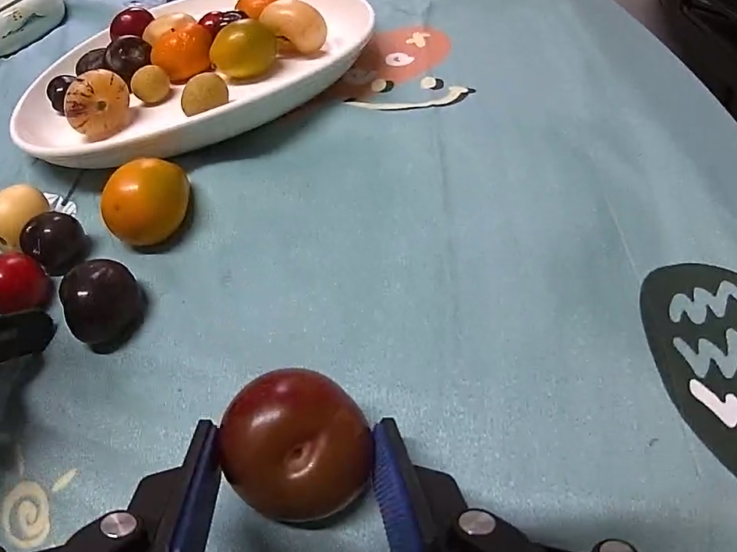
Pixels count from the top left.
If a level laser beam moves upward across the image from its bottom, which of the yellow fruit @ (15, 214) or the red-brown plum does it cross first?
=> the red-brown plum
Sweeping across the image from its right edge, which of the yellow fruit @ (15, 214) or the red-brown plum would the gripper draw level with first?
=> the red-brown plum
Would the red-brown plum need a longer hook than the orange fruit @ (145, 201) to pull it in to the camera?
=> no
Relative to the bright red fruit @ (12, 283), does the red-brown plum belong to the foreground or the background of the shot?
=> the foreground
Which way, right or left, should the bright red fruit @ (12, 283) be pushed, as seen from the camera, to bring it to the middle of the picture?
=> right
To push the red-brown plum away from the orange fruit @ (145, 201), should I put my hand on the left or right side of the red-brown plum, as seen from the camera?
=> left
